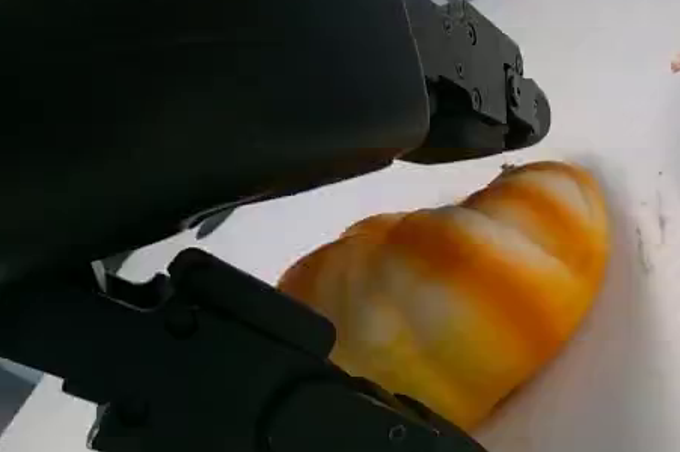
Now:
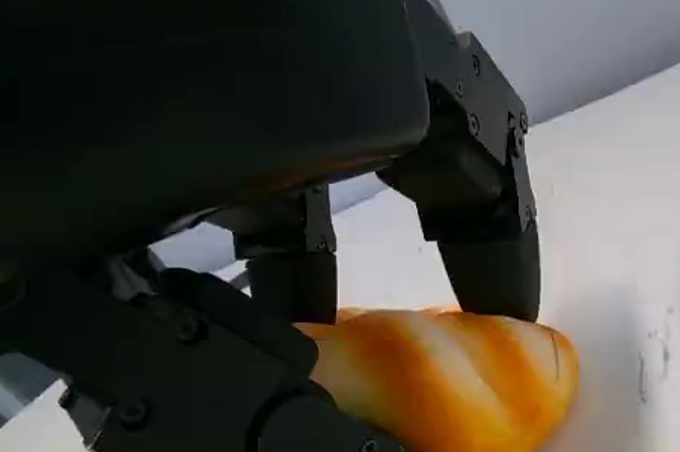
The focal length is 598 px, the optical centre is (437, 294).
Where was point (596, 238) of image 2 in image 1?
[574, 107]
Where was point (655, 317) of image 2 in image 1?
[646, 183]
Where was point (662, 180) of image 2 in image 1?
[634, 31]
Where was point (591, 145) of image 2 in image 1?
[553, 2]
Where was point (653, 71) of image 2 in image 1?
out of view
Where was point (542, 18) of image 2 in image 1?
out of view
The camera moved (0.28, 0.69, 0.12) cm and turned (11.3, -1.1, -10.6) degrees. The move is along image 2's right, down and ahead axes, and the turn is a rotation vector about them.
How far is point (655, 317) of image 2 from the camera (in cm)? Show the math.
Match in image 1: (646, 183)
Lens distortion: small
Corrected for the turn = (646, 183) rotated by (-11.3, 1.1, 10.6) degrees = (663, 342)
Shift in y = 342 - 317 = 25 px
Pixels from centre = 342 - 294 = 48 px
Depth = (focal length · move down - pixels from centre · move ahead) / shift = (598 · 0.69 - 48 · 0.12) / 25 = (412.62 - 5.76) / 25 = 406.86 / 25 = 16.3 cm
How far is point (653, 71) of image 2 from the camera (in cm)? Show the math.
Match in image 1: out of view, so can't triangulate
Depth ≈ 40.6 cm
